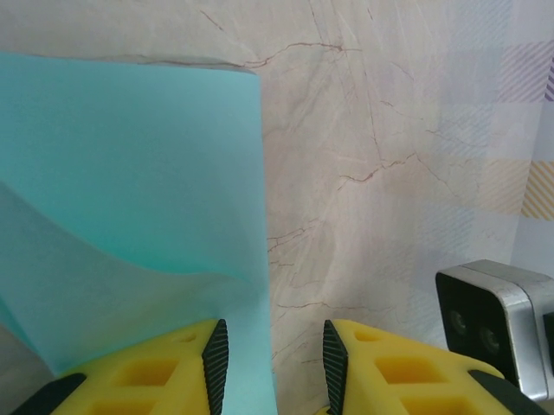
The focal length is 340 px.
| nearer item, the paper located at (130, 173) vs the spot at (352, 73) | paper located at (130, 173) |
